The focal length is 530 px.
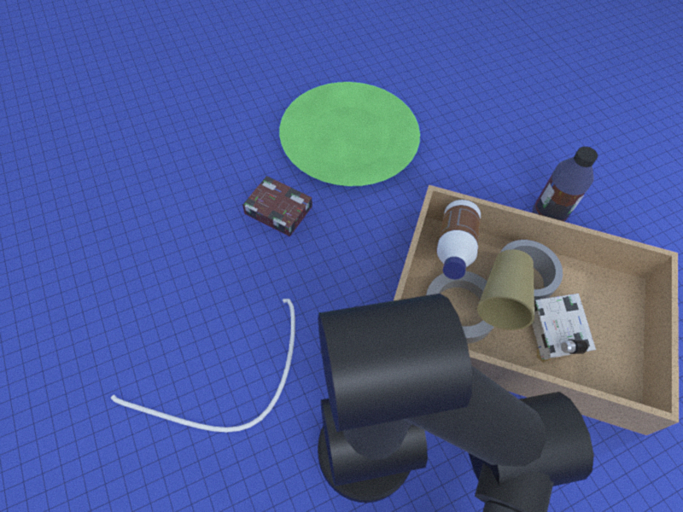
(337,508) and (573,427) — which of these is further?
(337,508)

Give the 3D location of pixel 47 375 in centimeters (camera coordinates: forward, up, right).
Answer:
(73.0, -16.7, -40.9)

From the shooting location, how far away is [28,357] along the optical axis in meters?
0.742

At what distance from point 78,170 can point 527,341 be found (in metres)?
0.795

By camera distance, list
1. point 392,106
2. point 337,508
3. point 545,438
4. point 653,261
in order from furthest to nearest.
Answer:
1. point 392,106
2. point 653,261
3. point 337,508
4. point 545,438

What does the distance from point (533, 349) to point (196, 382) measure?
486 mm

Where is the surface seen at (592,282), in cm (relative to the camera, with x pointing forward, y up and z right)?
(83.3, -4.1, 39.9)

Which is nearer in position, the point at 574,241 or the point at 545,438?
the point at 545,438

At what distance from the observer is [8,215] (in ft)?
2.833

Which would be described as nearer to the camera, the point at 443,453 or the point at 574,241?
the point at 443,453

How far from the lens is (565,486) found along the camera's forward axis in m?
0.679

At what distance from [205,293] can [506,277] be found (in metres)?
0.442

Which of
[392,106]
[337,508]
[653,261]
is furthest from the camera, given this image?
[392,106]

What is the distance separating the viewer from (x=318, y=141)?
0.964 meters

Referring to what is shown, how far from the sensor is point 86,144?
947 millimetres

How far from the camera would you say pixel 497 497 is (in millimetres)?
520

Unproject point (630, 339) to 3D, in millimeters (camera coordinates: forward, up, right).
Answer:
(785, -124, 432)

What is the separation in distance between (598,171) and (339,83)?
0.510m

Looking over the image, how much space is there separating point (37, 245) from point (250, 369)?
0.407 meters

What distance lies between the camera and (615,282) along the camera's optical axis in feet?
2.735

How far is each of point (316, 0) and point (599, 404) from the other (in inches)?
39.38

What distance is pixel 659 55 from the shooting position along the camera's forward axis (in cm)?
112.7

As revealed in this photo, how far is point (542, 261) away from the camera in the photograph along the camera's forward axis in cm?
81.8
